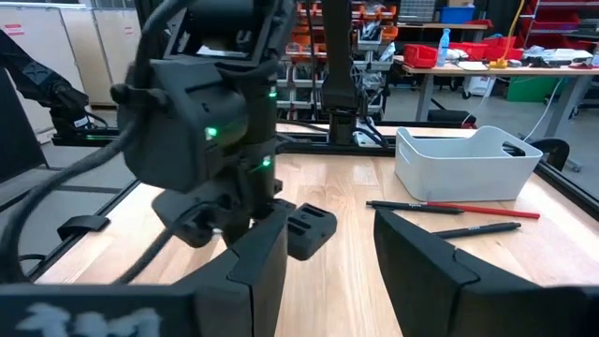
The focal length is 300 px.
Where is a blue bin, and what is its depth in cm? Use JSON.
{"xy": [454, 14], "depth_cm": 354.4}
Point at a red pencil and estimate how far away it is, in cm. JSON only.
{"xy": [469, 209], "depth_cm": 45.6}
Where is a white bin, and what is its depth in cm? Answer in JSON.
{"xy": [460, 168], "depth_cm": 44.6}
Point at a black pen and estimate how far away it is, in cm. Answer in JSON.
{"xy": [400, 206], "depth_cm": 46.1}
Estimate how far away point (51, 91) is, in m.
0.59
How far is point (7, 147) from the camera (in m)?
2.14
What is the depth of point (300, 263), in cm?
36.3
